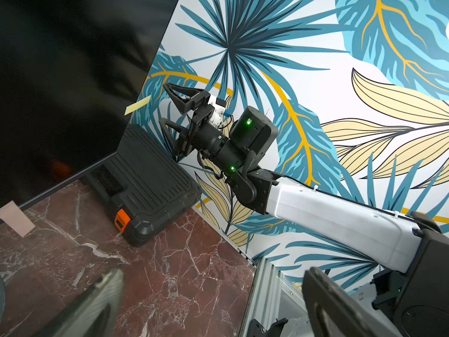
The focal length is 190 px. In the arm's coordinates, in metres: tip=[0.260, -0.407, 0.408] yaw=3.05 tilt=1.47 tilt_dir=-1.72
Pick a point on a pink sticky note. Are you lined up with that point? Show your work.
Pink sticky note: pixel (9, 212)
Spot straight below the gripper: below the image
Error right in the image ≈ -0.183 m
Error up in the image ≈ 0.122 m
Image right, in the arm's axes = (cos(yaw), sin(yaw)) = (cos(3.05), sin(3.05)) = (-0.996, 0.091)
Image up, in the arm's axes = (-sin(yaw), cos(yaw)) = (-0.091, -0.996)
Move = error right * image right + error up * image up = -0.183 * (-0.996, 0.091) + 0.122 * (-0.091, -0.996) = (0.171, -0.138) m
Goal = tip + move = (0.260, -0.407) + (0.171, -0.138) = (0.431, -0.545) m
Distance to move = sqrt(0.171^2 + (-0.138)^2) = 0.220 m
Lined up (within 0.02 m)? 0.220 >= 0.02, so no
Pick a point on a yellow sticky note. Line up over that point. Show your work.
Yellow sticky note: pixel (131, 108)
Spot straight below the gripper: below the image
Error right in the image ≈ -0.123 m
Error up in the image ≈ 0.300 m
Image right, in the arm's axes = (cos(yaw), sin(yaw)) = (cos(3.05), sin(3.05)) = (-0.996, 0.091)
Image up, in the arm's axes = (-sin(yaw), cos(yaw)) = (-0.091, -0.996)
Move = error right * image right + error up * image up = -0.123 * (-0.996, 0.091) + 0.300 * (-0.091, -0.996) = (0.095, -0.310) m
Goal = tip + move = (0.260, -0.407) + (0.095, -0.310) = (0.355, -0.717) m
Distance to move = sqrt(0.095^2 + (-0.310)^2) = 0.324 m
Already lined up (within 0.02 m)? 0.324 >= 0.02, so no
